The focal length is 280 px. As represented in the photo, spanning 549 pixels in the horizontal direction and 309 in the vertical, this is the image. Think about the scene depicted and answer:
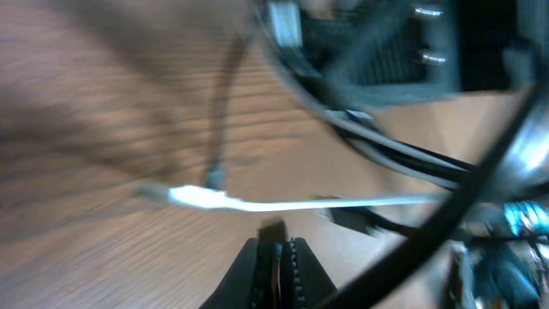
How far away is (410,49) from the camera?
12.2cm

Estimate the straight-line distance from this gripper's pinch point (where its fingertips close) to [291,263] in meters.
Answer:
0.02

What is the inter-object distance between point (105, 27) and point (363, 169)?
0.35m

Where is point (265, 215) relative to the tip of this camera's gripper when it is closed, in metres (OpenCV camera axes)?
(-0.009, 0.021, 0.152)

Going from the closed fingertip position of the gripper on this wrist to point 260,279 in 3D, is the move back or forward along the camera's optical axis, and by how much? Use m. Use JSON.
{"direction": "back", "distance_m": 0.026}

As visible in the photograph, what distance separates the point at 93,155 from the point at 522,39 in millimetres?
224

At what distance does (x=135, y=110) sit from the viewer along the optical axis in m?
0.19

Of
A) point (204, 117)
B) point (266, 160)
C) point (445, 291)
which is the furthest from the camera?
point (445, 291)

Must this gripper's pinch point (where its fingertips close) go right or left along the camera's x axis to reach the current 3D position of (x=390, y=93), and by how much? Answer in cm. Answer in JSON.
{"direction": "right", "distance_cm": 5.1}

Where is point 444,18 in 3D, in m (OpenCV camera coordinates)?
(0.075, -0.061, 0.124)

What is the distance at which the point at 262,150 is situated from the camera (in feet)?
0.88

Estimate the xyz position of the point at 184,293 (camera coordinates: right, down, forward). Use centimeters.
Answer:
(-5.9, 9.0, 17.9)

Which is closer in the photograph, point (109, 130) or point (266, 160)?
point (109, 130)

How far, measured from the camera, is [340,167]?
0.37 metres

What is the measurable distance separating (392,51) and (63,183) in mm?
177

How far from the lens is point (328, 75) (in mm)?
109

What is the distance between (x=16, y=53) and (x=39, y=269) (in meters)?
0.11

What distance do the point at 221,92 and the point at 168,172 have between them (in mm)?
92

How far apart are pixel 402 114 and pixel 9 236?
0.68 metres

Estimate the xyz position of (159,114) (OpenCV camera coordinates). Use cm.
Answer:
(-8.5, -2.9, 20.0)

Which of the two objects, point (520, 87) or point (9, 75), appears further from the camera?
point (9, 75)

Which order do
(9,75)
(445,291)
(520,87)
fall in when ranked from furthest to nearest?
1. (445,291)
2. (9,75)
3. (520,87)

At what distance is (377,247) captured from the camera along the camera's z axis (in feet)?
1.25

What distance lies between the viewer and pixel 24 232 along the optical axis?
0.13 m

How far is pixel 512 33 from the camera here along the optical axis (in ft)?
0.40

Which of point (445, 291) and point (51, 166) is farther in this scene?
point (445, 291)

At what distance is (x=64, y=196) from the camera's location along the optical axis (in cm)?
14.7
